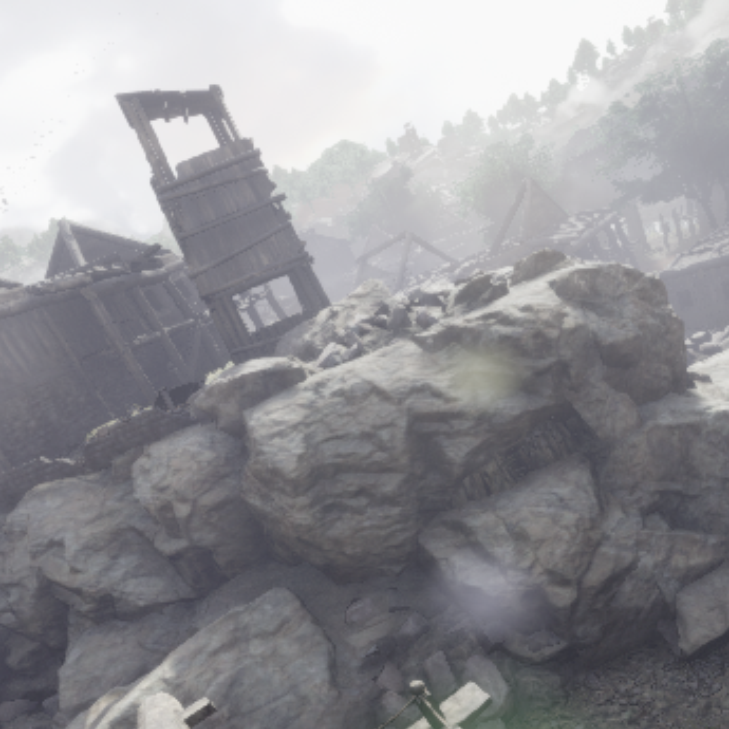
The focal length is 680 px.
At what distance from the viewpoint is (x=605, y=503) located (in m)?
13.1

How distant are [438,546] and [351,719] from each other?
369 centimetres

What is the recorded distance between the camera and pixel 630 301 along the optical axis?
15495 mm

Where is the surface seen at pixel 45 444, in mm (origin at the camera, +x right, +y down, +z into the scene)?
(-10533, 2929, 24906)

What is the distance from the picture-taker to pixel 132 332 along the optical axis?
3084 centimetres

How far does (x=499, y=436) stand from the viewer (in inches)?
554

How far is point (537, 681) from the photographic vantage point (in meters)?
11.5

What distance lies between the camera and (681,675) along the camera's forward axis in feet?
34.5

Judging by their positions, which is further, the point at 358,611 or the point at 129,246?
the point at 129,246

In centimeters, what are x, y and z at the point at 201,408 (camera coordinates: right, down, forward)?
(-382, 119, 1740)

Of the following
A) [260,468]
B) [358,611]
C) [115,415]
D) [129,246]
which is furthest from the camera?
[129,246]

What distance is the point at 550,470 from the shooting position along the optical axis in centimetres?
1389

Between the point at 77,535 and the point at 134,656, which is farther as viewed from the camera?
the point at 77,535

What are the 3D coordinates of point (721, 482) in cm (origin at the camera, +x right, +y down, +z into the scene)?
(764, 249, 1326)

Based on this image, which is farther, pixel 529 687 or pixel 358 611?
pixel 358 611

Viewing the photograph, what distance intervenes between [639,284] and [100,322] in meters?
19.1

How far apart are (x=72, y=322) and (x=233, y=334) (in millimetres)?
7718

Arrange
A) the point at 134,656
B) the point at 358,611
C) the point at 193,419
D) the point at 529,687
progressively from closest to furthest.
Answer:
the point at 529,687, the point at 358,611, the point at 134,656, the point at 193,419

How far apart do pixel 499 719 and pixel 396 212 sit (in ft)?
247

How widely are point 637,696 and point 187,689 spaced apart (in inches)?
315

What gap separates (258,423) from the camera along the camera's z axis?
49.8 ft

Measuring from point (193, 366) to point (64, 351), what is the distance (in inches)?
178

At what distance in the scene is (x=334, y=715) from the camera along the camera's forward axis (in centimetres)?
1204
